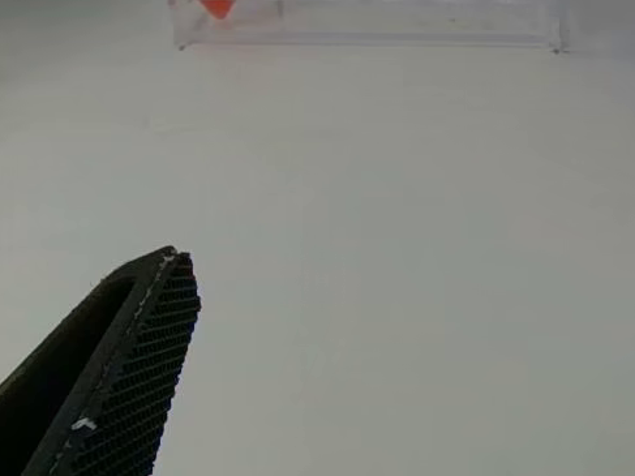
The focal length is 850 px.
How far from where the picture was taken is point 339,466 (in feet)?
0.879

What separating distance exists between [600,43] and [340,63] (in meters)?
0.161

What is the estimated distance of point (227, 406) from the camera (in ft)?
0.969

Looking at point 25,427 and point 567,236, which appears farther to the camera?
point 567,236

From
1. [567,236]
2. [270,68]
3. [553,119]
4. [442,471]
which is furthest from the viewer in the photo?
[270,68]

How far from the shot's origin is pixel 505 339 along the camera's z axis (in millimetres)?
308

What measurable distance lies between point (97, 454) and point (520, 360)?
0.227m

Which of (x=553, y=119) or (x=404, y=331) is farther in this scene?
(x=553, y=119)

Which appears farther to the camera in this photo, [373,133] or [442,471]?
[373,133]

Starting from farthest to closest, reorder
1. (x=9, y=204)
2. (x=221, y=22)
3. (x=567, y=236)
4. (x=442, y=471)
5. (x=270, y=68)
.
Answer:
1. (x=221, y=22)
2. (x=270, y=68)
3. (x=9, y=204)
4. (x=567, y=236)
5. (x=442, y=471)

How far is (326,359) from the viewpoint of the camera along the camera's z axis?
1.017 feet

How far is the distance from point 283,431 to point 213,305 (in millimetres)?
74

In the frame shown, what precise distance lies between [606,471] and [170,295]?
18.6cm

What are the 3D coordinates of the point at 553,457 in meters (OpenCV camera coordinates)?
(0.076, 0.070, 0.261)

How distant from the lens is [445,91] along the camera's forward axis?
47.6 cm

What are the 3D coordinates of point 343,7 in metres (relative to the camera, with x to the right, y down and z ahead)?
(0.019, -0.143, 0.546)

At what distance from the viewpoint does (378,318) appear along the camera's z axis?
0.325 m

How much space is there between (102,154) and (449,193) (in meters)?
0.176

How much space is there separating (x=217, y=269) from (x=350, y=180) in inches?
3.34

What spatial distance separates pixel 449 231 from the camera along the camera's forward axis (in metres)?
0.368

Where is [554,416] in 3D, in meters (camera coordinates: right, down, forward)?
(0.080, 0.060, 0.275)

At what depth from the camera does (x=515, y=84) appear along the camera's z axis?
1.573 feet

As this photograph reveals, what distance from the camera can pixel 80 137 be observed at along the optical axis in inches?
18.21
